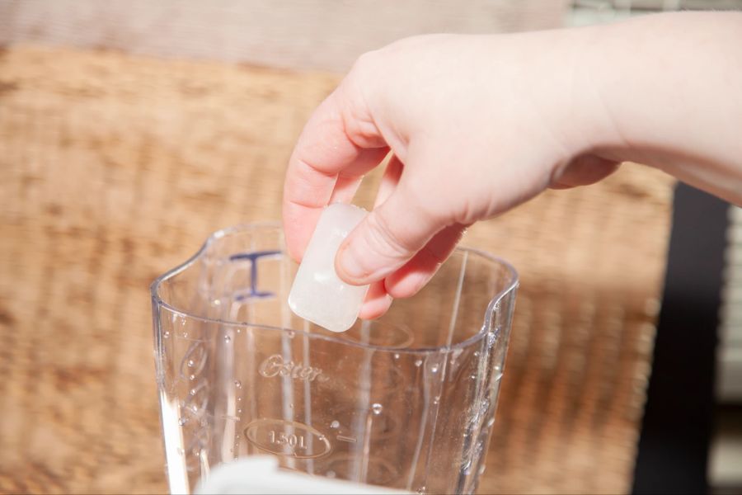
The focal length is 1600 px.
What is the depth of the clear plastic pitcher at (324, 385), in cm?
53.7
